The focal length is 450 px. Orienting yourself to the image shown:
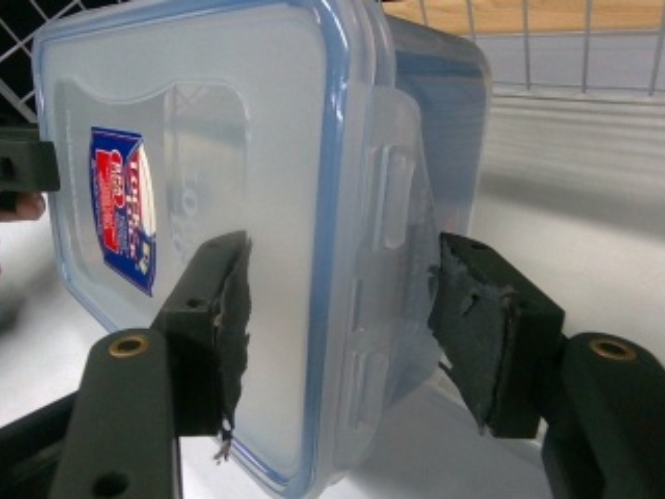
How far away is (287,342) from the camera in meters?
0.091

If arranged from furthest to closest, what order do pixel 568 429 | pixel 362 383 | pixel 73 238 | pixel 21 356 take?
pixel 21 356
pixel 73 238
pixel 362 383
pixel 568 429

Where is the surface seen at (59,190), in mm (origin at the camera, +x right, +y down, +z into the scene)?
(-133, -29, 208)

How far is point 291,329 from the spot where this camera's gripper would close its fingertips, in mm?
26

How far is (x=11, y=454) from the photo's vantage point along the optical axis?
0.180ft

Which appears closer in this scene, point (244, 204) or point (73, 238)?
point (244, 204)

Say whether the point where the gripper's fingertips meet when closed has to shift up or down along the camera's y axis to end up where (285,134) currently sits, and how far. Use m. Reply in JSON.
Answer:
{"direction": "up", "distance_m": 0.028}

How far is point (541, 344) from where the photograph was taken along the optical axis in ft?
0.242

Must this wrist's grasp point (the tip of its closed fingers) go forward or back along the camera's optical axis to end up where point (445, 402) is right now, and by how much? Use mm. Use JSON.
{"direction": "forward", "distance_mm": 53}

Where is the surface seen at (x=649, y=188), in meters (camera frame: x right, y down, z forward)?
(0.117, -0.023, 0.176)

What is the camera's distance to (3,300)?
321 mm

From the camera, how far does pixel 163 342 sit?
0.213 feet

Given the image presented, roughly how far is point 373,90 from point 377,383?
0.060m

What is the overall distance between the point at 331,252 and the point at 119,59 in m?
0.120

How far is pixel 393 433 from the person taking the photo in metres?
0.165

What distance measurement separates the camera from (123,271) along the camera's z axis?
18.3 cm

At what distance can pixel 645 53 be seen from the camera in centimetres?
22.9

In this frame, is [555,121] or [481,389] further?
[555,121]

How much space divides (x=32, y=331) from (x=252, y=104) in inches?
11.02

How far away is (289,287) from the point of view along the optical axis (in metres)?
0.089

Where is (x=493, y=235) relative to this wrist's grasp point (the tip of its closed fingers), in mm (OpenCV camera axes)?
(65, -12, 76)

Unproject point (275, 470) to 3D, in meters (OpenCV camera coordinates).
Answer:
(-0.013, 0.048, 0.098)

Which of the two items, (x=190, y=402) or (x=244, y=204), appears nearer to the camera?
(x=190, y=402)

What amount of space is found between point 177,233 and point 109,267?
70 millimetres

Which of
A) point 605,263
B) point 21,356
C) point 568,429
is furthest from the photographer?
point 21,356

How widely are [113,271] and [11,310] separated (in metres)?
0.183

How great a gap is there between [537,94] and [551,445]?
20.6 cm
